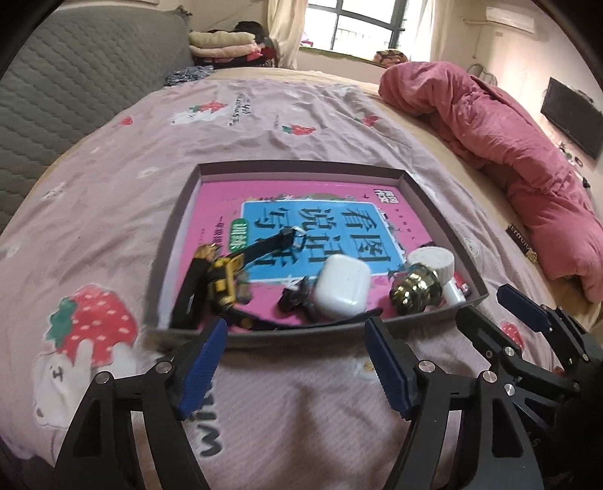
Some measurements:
**Question:** Where along the depth axis is the point at (372, 292), counting from the camera? Tell me briefly.
**Answer:** Looks like 8.0 inches.

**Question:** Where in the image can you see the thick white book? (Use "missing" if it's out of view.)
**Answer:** missing

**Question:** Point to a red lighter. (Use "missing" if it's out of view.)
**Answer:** missing

**Question:** depth of the strawberry-print sheet at (113, 189)
Answer in a sentence. (Use "missing" if it's out of view.)
**Answer:** I'd say 10.1 inches.

**Question:** Point to a pink book, then give the depth in inches. (Use "missing" if it's out of view.)
**Answer:** (226, 196), 10.7 inches

